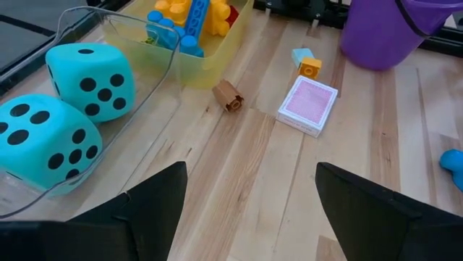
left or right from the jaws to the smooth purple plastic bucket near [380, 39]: Right.
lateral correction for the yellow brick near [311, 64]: Right.
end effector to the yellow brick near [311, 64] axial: 29.9 cm.
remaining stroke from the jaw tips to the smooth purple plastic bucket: 30.2 cm.
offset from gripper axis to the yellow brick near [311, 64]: 11.6 cm right, 2.9 cm up.
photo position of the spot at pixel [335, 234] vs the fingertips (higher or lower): Lower.
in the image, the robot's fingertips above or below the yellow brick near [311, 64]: Below.
